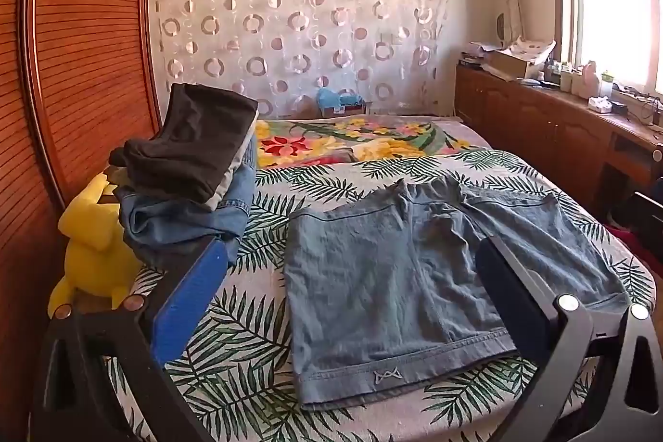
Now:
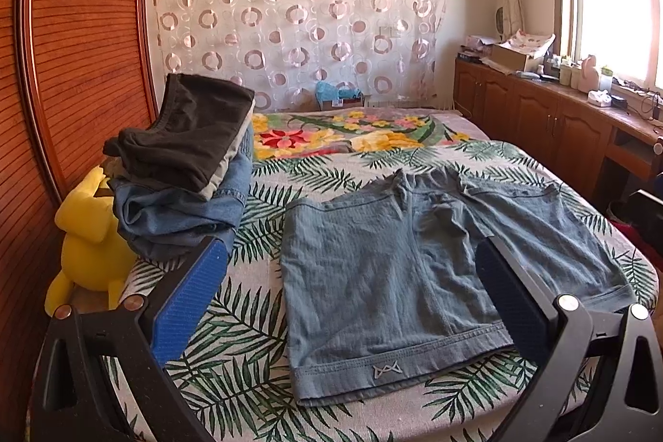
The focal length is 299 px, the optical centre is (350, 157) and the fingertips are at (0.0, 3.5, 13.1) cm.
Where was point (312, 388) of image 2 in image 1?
[315, 393]
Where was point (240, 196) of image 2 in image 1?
[244, 207]
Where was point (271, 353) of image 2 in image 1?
[275, 360]
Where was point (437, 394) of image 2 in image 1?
[436, 399]
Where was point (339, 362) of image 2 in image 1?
[341, 368]
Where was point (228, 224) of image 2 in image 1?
[232, 234]
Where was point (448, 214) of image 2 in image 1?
[448, 224]
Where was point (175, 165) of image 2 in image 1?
[181, 176]
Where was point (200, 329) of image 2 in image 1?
[206, 336]
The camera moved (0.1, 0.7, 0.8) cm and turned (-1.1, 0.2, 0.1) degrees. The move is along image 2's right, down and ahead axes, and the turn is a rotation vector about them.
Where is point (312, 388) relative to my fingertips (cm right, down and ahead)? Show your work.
In image 1: (315, 393)
Lens distortion: too large to triangulate
Depth ≈ 17.4 cm
Right of the camera ≈ -2.8 cm
Down from the camera ≈ 17.6 cm
Offset = (right, down, depth) - fingertips = (-2.8, 17.6, 17.4) - (0.0, 3.5, 13.1) = (-2.8, 14.1, 4.3) cm
Would the fingertips close on that exact spot? no
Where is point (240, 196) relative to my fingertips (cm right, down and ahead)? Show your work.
In image 1: (244, 207)
Lens distortion: small
Corrected for the turn = (244, 207) rotated by (1.1, -0.2, -0.1) degrees = (243, 201)
Parallax in y = 201 - 196 = 5 px, too small to triangulate
Depth ≈ 33.4 cm
Right of the camera ≈ -13.0 cm
Down from the camera ≈ 4.7 cm
Offset = (right, down, depth) - fingertips = (-13.0, 4.7, 33.4) - (0.0, 3.5, 13.1) = (-13.0, 1.2, 20.3) cm
Would the fingertips close on that exact spot? no
